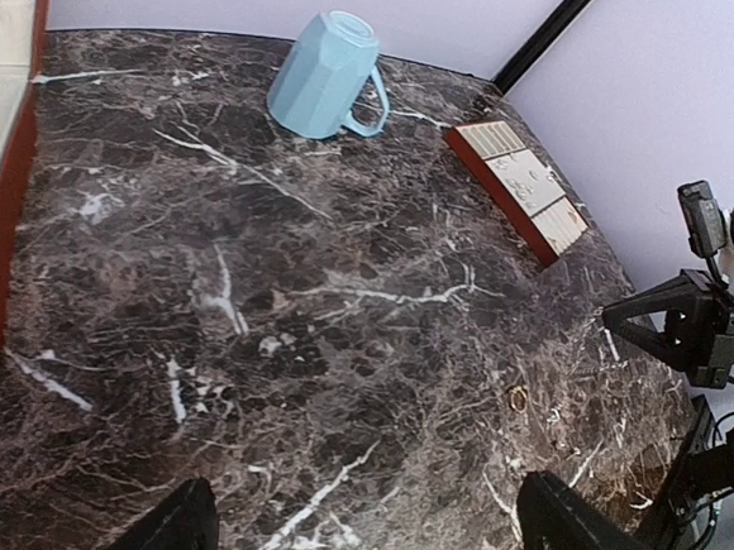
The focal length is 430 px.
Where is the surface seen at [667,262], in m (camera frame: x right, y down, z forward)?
(0.525, -0.021, 0.634)

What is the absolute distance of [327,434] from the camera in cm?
26.8

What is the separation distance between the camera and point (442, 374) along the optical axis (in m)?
0.339

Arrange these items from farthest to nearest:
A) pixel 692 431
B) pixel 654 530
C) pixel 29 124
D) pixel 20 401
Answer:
1. pixel 692 431
2. pixel 654 530
3. pixel 29 124
4. pixel 20 401

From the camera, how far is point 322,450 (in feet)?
0.857

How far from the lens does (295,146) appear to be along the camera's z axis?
39.2cm

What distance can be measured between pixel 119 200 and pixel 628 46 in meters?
0.813

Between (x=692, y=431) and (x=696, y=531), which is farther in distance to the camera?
(x=692, y=431)

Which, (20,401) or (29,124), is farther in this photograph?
(29,124)

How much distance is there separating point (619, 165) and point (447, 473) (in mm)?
650

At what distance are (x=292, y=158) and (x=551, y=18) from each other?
2.127ft

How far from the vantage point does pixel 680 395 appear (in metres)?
0.546

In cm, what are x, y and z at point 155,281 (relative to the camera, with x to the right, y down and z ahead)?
(-13.9, 0.4, 26.2)

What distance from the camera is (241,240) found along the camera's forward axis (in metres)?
0.311

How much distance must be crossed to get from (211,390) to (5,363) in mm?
130

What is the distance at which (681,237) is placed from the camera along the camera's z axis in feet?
1.993

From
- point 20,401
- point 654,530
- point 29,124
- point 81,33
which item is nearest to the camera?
point 20,401

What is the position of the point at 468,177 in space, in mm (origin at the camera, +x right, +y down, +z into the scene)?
(125, -119, 514)

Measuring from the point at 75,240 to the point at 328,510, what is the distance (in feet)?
0.786

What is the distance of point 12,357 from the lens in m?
0.190

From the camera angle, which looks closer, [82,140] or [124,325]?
[124,325]

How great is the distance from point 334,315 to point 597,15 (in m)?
0.760

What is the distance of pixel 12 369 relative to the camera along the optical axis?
18.7cm
